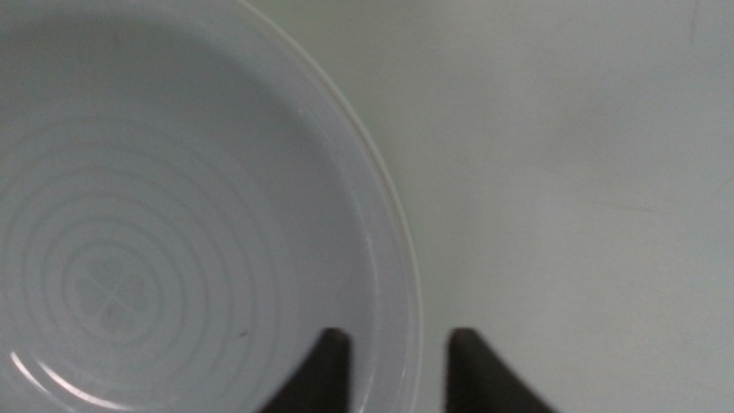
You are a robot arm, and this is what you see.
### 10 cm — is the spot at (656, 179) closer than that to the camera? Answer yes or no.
No.

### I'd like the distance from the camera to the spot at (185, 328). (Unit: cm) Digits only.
17.5

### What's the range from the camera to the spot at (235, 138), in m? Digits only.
0.163

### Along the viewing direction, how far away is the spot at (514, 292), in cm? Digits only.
16.6

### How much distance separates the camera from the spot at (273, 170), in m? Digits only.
0.164

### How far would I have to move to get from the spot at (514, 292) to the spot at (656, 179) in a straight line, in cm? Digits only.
4.8

